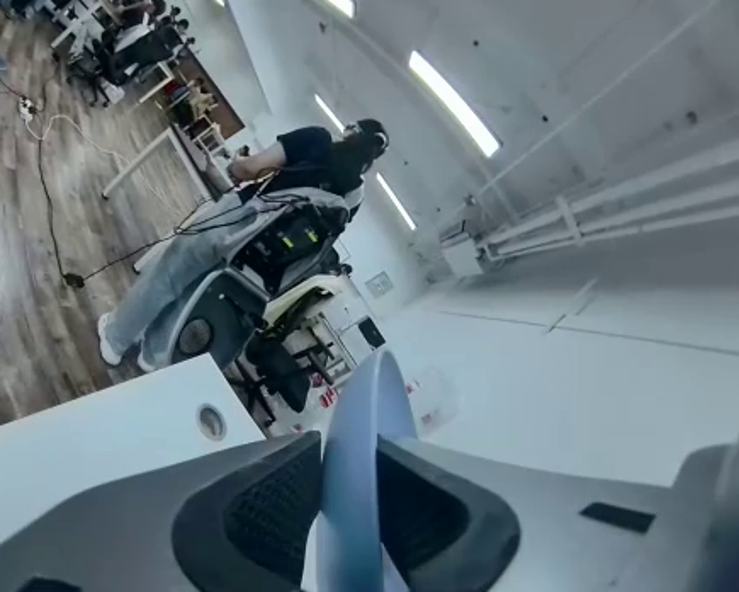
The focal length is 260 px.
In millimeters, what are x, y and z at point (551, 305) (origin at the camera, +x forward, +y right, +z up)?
(1872, 1458, -59)

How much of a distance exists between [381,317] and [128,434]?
5.25 meters

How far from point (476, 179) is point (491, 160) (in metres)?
0.36

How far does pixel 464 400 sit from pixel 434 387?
0.798ft

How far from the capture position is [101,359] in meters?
0.76

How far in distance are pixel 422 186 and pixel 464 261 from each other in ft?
6.08

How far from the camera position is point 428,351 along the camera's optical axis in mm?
2564

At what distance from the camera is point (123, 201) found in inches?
57.89

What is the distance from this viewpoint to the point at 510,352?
1665 mm

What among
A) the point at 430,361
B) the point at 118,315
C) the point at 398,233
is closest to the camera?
the point at 118,315

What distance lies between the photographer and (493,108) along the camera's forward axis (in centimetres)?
241.3

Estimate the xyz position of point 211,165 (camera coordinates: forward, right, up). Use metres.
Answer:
(1.399, -1.007, 0.874)

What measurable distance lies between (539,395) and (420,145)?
13.223 ft

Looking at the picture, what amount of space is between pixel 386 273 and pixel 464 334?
3.14 meters

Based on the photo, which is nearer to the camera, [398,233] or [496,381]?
[496,381]

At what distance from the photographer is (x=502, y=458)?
93.6cm

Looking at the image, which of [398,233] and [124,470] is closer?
[124,470]

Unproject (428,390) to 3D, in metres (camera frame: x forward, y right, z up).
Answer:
(1.446, 0.357, -0.549)

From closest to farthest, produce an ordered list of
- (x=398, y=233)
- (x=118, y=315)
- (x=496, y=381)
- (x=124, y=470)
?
(x=124, y=470)
(x=118, y=315)
(x=496, y=381)
(x=398, y=233)

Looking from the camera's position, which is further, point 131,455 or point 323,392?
point 323,392

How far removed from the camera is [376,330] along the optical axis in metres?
3.49

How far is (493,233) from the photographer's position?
9.856 ft

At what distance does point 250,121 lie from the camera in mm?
5118
